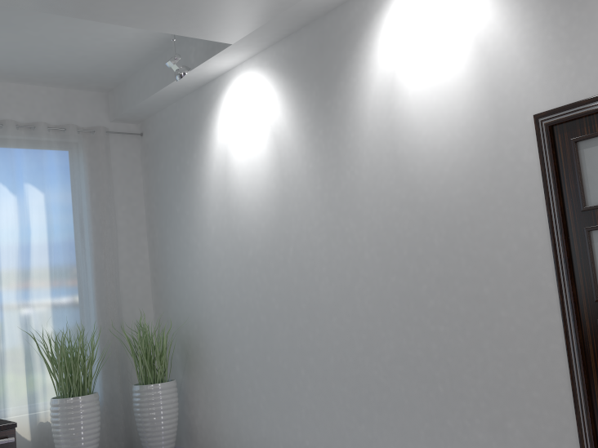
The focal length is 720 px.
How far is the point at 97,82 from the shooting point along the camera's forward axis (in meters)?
6.97

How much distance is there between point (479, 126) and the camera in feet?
13.2

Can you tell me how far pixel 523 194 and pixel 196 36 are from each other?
2688 mm

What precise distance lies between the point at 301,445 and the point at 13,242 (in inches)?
123

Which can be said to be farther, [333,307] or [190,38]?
[190,38]

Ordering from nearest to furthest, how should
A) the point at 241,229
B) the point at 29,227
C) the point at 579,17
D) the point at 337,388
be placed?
the point at 579,17 → the point at 337,388 → the point at 241,229 → the point at 29,227

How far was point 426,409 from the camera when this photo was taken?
4.37 metres

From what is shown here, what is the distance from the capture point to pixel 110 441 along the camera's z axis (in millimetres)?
6758

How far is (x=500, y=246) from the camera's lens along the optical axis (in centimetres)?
392

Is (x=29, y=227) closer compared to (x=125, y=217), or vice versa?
(x=29, y=227)

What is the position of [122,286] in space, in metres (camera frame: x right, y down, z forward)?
(-1.71, 0.60, 7.10)

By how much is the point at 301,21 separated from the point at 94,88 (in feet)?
9.26

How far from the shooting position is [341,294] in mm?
4972

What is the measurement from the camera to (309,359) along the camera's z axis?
527cm

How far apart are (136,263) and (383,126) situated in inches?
139

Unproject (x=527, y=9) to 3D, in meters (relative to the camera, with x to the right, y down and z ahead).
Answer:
(1.20, -1.13, 3.76)

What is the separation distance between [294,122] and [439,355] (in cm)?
207

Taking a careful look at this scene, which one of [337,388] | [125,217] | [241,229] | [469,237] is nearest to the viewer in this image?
[469,237]

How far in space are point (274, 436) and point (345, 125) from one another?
2488 millimetres

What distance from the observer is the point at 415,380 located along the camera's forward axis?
4.44m

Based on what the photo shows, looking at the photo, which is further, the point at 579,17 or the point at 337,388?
the point at 337,388

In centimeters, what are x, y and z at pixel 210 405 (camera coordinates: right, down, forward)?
(-78, 159, 640)

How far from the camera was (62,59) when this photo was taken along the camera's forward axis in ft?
20.6
